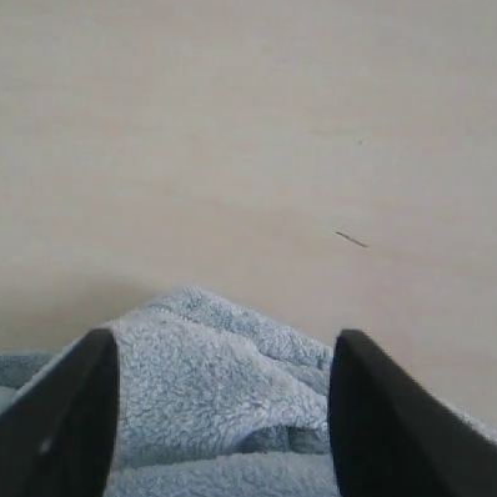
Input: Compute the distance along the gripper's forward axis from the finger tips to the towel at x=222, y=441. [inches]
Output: 3.2 inches
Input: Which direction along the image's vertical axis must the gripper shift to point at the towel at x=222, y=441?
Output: down
